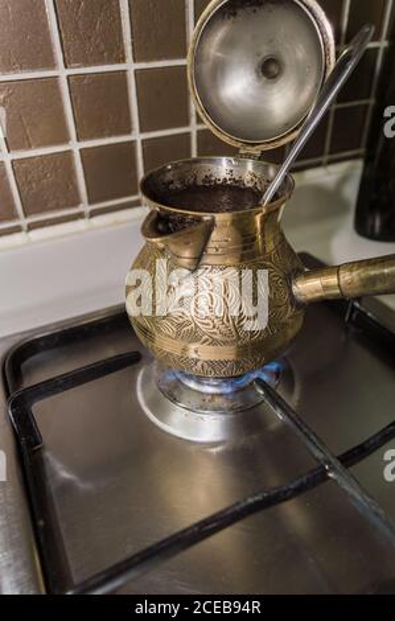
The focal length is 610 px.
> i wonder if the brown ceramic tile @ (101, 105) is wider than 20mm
yes
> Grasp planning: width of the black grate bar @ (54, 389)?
Somewhere near 10mm.
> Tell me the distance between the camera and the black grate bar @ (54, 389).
It's roughly 394mm from the lens.
